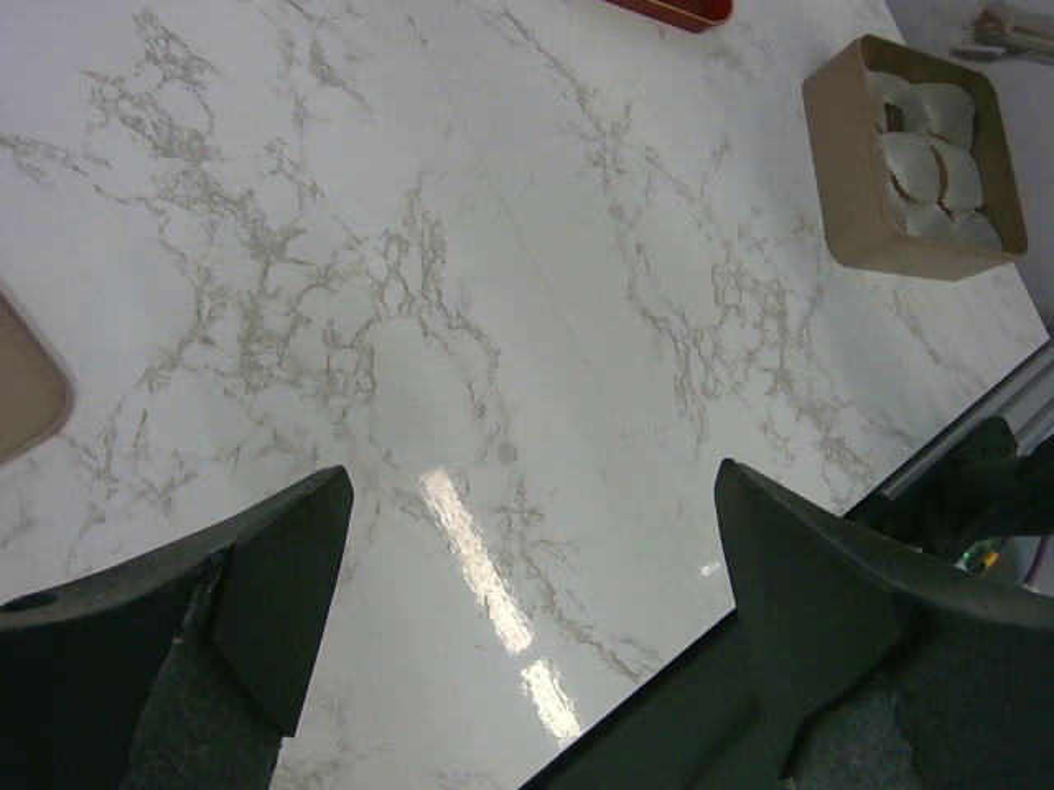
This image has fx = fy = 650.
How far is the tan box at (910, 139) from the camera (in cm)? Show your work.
Real size ≈ 20.3 cm
Endpoints: (894, 43), (933, 277)
Size in the image = √((933 − 894)² + (277 − 43)²) = 237 px
Depth = focal length × real size / size in the image = 650 × 20.3 / 237 = 55.7 cm
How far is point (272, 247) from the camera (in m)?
0.358
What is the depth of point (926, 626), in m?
0.067
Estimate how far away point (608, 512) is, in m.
0.413
